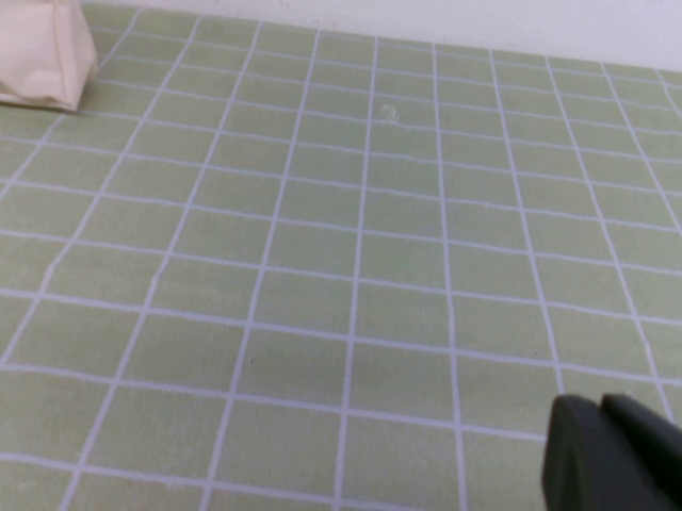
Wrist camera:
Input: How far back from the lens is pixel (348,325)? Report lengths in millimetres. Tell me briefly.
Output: Looks like 292 mm.
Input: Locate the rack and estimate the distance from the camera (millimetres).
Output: I can't find the rack in this picture.
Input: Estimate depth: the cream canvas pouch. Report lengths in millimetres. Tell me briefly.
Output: Somewhere near 352 mm.
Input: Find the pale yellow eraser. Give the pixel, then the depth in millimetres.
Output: No pale yellow eraser in view, so I can't say.
